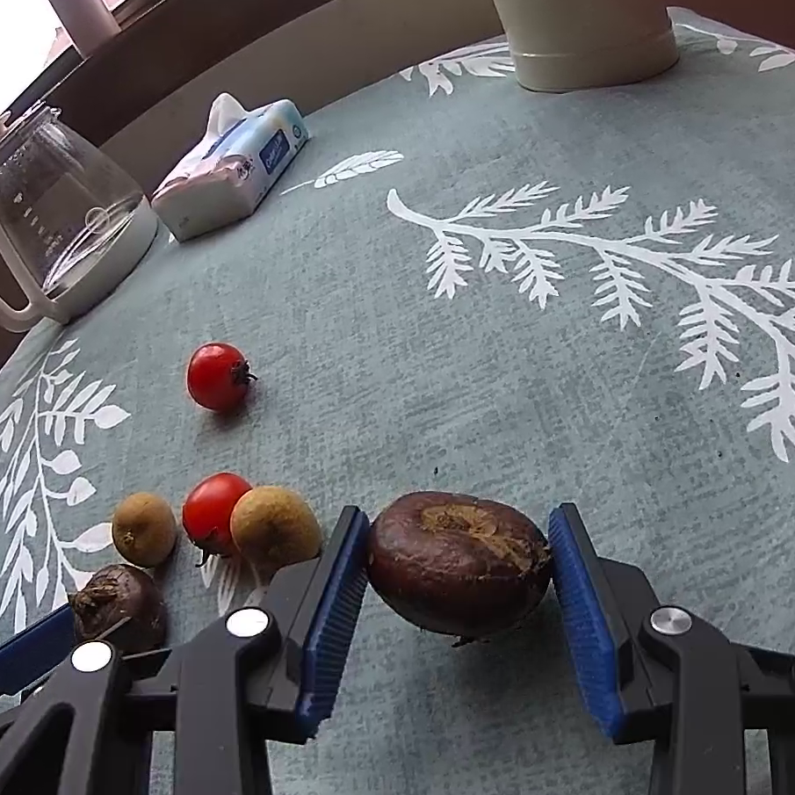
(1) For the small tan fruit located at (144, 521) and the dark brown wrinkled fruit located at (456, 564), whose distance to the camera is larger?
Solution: the small tan fruit
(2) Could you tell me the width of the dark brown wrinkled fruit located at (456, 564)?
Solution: about 37 millimeters
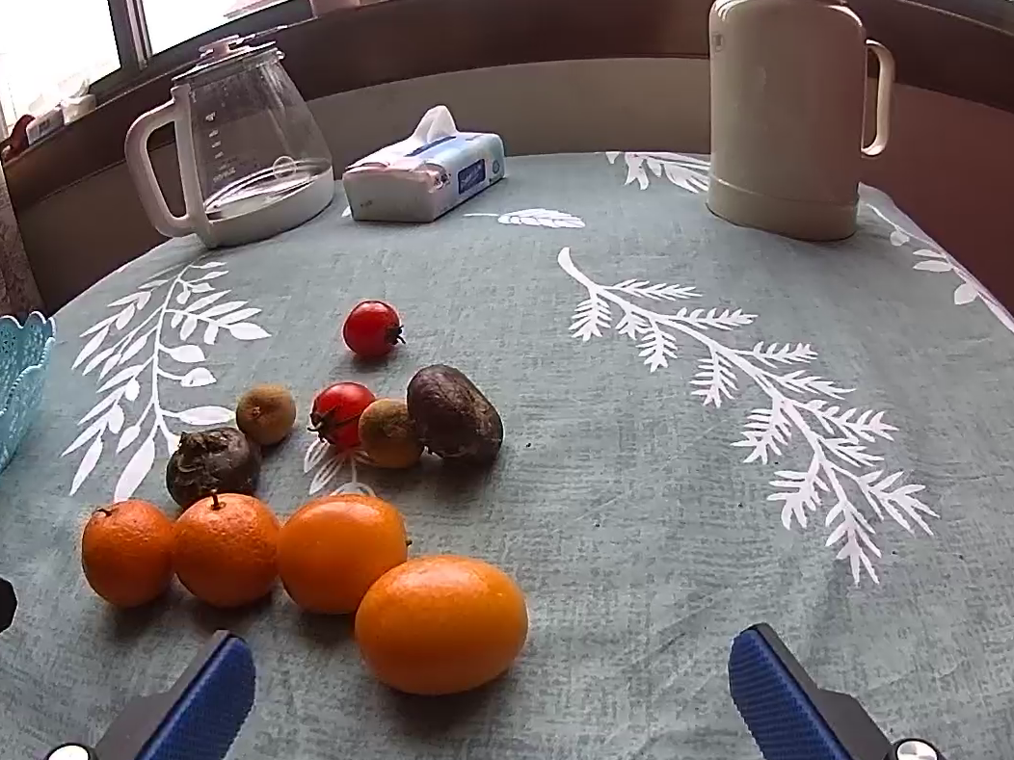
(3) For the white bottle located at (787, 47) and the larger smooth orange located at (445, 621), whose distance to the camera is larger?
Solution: the white bottle
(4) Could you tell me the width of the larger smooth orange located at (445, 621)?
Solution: about 44 millimeters
